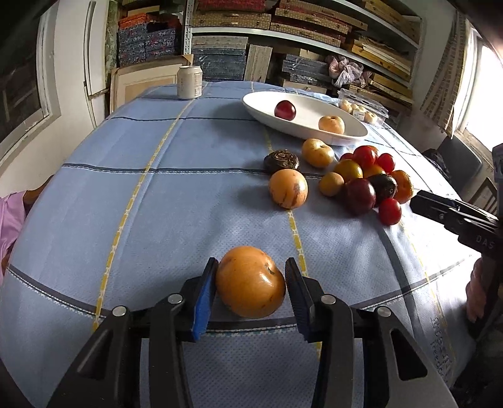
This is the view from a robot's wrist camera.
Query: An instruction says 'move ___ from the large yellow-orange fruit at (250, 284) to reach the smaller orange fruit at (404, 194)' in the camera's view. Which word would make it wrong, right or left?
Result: left
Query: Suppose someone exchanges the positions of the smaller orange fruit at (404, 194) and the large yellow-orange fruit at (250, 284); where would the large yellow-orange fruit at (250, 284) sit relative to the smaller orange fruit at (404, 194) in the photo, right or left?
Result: right
